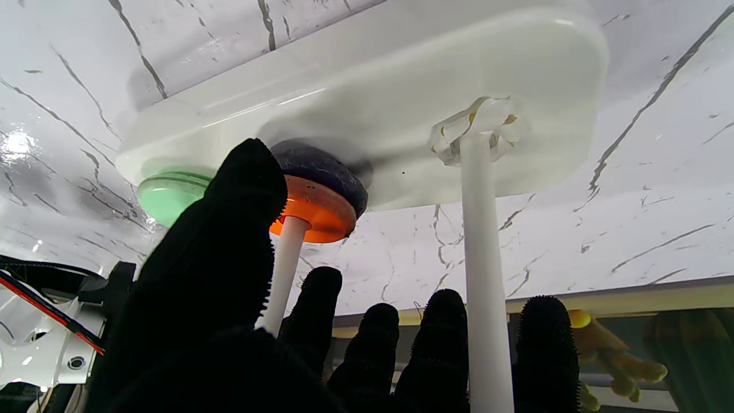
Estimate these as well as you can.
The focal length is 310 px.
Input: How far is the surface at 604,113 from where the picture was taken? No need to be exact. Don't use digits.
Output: Thirteen centimetres
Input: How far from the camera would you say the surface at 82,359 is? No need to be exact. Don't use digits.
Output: Twenty-eight centimetres
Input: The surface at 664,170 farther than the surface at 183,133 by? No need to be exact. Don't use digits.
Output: Three centimetres
